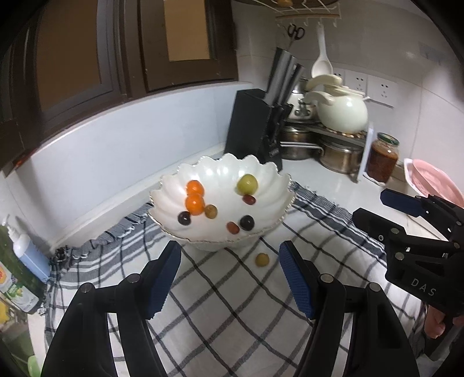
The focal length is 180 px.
Operator: Is the width of the green fruit near <247, 186> smaller than 7 cm?
(a) Yes
(b) No
Robot: (a)
Operator: Measured from the camera's view, what's the offset of the green fruit near <247, 186> from the bowl near <219, 176> in left/right, up/down and forward/back?
(a) 6.3 cm to the right, 3.1 cm up, 6.7 cm back
(b) 6.3 cm to the left, 3.1 cm up, 6.7 cm back
(c) 6.3 cm to the left, 3.1 cm down, 6.7 cm back
(d) 6.3 cm to the right, 3.1 cm down, 6.7 cm back
Robot: (d)
